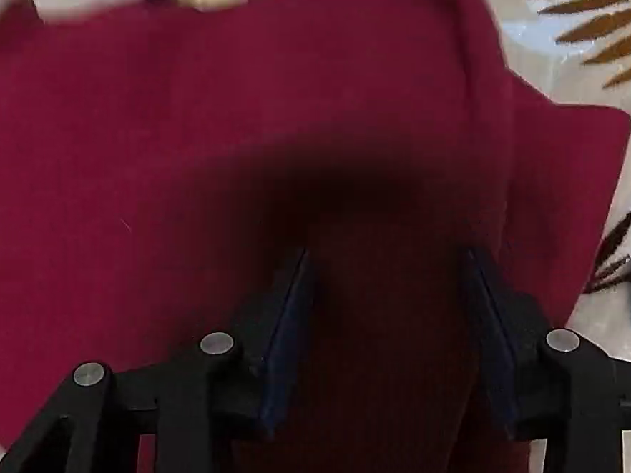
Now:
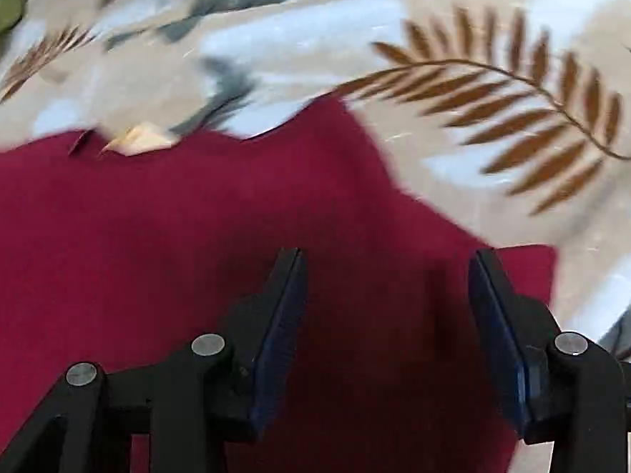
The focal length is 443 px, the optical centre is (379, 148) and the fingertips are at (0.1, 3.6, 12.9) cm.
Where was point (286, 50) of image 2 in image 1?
out of view
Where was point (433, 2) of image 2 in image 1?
out of view
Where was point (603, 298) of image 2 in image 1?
out of view
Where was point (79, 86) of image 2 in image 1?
out of view
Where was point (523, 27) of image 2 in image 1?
out of view
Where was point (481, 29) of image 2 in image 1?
out of view
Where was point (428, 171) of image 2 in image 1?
[505, 33]
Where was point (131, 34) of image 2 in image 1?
out of view
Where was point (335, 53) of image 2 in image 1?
out of view
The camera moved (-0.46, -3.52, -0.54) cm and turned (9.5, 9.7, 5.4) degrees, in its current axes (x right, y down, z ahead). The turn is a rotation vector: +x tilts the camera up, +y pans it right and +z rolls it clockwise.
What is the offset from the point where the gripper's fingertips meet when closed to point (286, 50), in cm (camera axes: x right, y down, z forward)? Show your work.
Match in image 1: out of view, so can't triangulate
Depth by eye ~ 26.2 cm
Right of the camera ~ -5.7 cm
Down from the camera ~ -6.0 cm
Offset = (right, down, depth) - fingertips = (-5.7, -6.0, 26.2) - (0.1, 3.6, 12.9) = (-5.8, -9.6, 13.3) cm
Between the fingers? no
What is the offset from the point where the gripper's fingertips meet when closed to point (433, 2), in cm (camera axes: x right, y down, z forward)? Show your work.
Match in image 1: out of view, so can't triangulate
Depth by eye ~ 26.2 cm
Right of the camera ~ 3.3 cm
Down from the camera ~ -9.1 cm
Offset = (right, down, depth) - fingertips = (3.3, -9.1, 26.2) - (0.1, 3.6, 12.9) = (3.2, -12.7, 13.3) cm
Between the fingers? no
